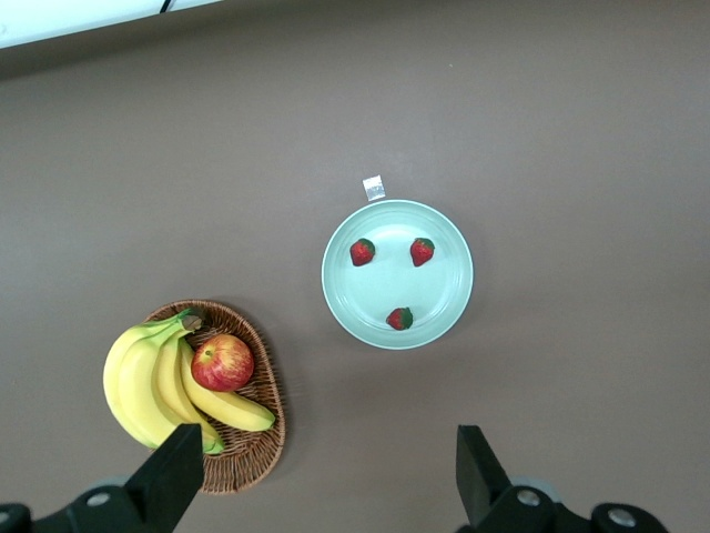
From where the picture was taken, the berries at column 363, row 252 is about 0.565 meters away.
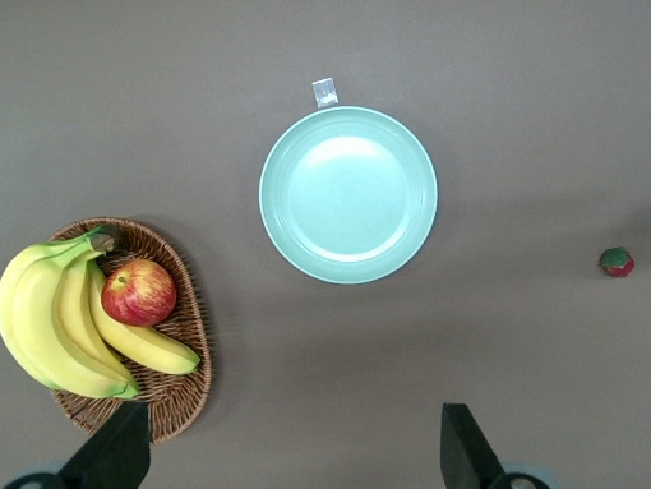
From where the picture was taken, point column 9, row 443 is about 0.651 meters away.
